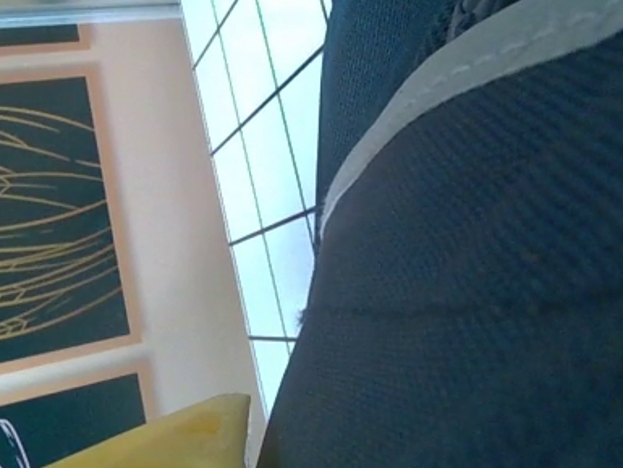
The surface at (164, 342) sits 714 mm from the camera.
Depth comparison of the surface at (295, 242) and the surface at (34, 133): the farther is the surface at (34, 133).
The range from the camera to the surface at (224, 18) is 584 mm.
